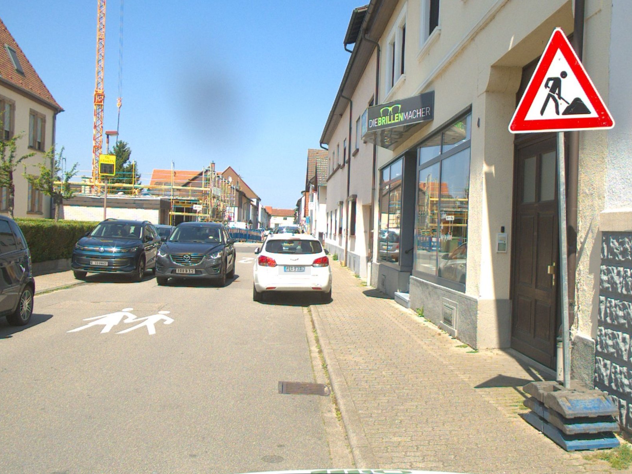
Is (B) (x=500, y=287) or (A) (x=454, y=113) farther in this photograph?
(A) (x=454, y=113)

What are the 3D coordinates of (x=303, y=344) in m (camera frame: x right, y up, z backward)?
(-0.18, -1.47, -9.20)

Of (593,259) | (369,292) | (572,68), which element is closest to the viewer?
(572,68)

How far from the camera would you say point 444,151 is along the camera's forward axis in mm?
10827

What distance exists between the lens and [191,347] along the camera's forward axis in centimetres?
849

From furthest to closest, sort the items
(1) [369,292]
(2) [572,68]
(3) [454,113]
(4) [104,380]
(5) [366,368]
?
1. (1) [369,292]
2. (3) [454,113]
3. (5) [366,368]
4. (4) [104,380]
5. (2) [572,68]

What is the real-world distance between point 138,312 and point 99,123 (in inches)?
2797

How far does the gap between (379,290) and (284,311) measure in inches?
186

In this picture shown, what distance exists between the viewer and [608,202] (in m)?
5.14

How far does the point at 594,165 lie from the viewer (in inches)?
212

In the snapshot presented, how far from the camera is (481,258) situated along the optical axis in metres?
8.48

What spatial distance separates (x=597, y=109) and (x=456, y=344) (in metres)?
4.55

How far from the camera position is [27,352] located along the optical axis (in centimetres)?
779

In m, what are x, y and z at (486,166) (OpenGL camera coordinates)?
(2.25, 0.88, -8.39)

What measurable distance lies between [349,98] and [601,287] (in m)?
22.7

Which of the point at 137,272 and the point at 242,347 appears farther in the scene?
the point at 137,272

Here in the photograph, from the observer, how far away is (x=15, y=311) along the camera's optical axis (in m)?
9.47

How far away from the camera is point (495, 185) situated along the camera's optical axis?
8.30m

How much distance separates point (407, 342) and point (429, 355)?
1015 mm

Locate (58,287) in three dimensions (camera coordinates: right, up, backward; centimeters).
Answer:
(-621, -116, -1551)

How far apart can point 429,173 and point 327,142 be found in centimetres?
3062

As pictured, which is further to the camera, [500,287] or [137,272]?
[137,272]

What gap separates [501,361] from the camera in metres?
7.55
